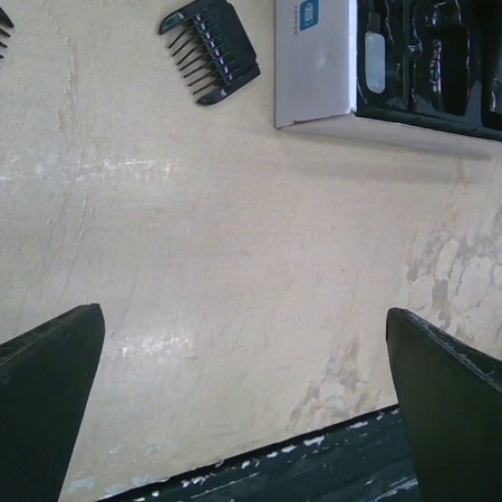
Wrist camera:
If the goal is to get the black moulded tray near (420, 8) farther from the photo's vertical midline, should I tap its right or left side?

Left.

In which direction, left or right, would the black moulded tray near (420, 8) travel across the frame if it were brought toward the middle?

Left.

